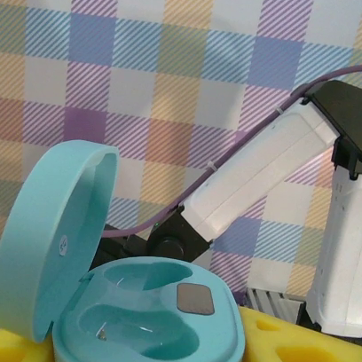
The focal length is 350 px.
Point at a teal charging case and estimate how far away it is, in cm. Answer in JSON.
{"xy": [148, 338], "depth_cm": 7.3}
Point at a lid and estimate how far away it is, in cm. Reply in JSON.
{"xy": [51, 240], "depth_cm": 5.8}
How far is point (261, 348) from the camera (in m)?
0.068
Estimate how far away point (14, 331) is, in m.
0.063
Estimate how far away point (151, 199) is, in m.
0.750
